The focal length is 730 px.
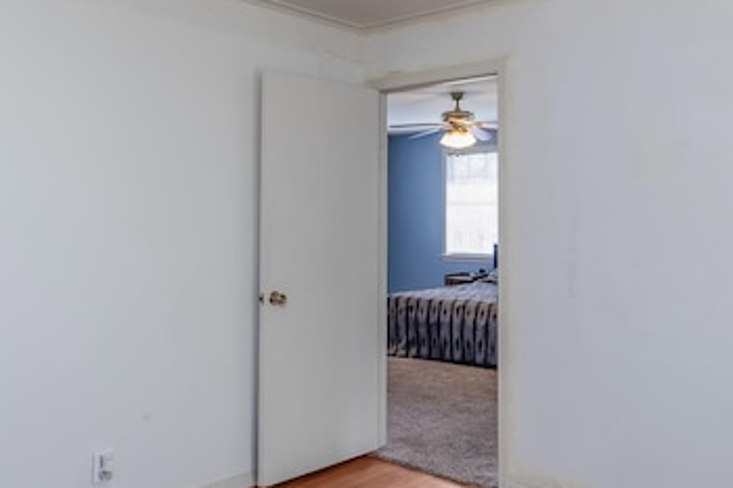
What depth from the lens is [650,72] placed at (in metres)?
3.04

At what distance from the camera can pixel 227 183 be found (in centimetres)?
349

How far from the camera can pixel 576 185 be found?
3.26m

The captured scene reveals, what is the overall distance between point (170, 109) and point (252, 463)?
5.70 ft

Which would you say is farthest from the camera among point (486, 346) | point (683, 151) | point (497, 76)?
point (486, 346)

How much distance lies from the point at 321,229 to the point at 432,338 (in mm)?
2929

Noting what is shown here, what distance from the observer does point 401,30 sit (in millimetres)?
3993

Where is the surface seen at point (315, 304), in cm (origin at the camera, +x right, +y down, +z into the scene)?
(-26, 31, 380)

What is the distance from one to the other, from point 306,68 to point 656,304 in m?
2.10

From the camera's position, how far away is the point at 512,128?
3.47 metres

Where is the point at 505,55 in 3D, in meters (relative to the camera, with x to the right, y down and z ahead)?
(0.67, -0.90, 3.50)

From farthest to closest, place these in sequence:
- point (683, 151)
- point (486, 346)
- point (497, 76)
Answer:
point (486, 346) > point (497, 76) > point (683, 151)

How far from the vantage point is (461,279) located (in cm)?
836

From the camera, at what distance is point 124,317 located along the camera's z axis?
10.2ft

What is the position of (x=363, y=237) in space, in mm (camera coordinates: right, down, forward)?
(-17, -34, 4051)

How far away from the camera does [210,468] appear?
11.3ft

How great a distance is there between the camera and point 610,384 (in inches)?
125

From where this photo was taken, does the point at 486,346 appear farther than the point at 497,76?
Yes

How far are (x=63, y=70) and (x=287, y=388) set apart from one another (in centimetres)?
179

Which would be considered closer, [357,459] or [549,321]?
[549,321]

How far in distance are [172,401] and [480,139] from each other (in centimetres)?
612

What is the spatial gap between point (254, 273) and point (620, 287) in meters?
1.71
